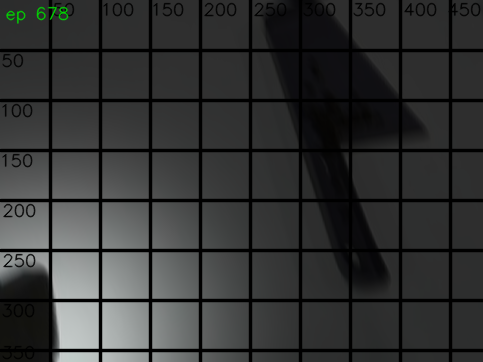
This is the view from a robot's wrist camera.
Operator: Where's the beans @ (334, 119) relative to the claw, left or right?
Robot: right
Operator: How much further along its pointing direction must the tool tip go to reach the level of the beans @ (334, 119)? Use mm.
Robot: around 375 millimetres
